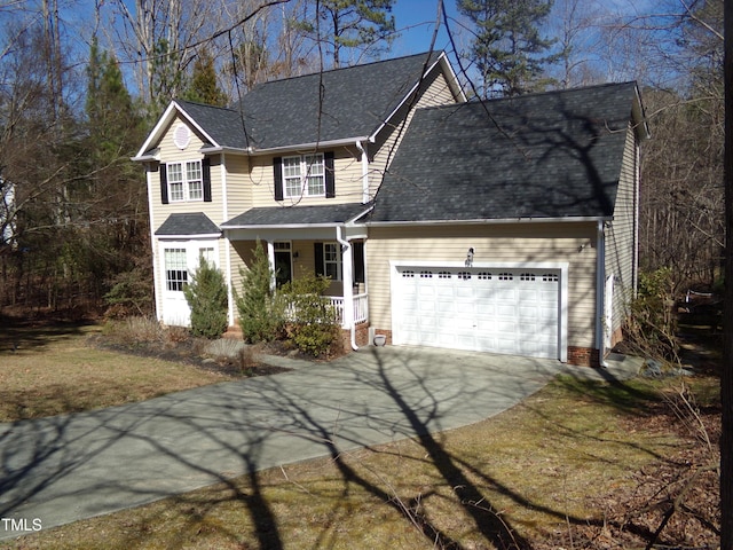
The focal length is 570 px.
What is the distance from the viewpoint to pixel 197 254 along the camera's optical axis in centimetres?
1845

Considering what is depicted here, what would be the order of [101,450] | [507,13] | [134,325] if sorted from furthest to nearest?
[134,325] → [507,13] → [101,450]

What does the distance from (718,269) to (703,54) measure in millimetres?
15521

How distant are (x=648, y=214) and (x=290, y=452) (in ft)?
79.0

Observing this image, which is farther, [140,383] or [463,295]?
[463,295]

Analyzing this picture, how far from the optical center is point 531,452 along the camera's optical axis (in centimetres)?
819

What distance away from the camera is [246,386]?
489 inches

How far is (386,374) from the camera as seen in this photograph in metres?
13.2

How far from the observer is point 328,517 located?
626 cm

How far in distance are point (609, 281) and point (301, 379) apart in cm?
786

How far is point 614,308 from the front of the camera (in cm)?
1508

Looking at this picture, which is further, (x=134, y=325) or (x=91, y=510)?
(x=134, y=325)

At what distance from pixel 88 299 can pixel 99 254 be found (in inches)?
120

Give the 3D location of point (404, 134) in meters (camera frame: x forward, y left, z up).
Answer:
(18.03, -1.20, 4.40)

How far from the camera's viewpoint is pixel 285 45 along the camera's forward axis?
1477 centimetres

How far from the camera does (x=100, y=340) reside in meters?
18.0

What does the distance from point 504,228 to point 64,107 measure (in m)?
19.1

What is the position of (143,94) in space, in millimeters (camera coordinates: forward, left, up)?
(34594, 13406, 10856)

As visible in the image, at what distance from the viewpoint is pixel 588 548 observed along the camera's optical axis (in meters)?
5.41

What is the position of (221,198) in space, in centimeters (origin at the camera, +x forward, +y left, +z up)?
(1784, 450, 236)

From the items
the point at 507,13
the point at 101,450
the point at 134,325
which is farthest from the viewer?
the point at 134,325

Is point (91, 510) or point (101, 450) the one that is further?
point (101, 450)

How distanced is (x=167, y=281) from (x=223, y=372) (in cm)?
685
